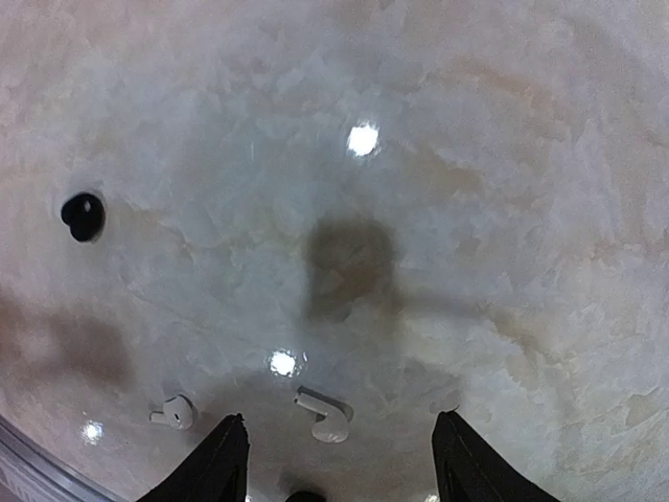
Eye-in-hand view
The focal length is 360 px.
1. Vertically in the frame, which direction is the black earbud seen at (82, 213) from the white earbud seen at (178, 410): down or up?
up
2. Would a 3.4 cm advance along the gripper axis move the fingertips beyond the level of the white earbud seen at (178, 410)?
no
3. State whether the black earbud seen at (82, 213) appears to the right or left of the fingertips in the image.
left
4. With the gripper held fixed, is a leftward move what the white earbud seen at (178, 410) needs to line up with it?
no
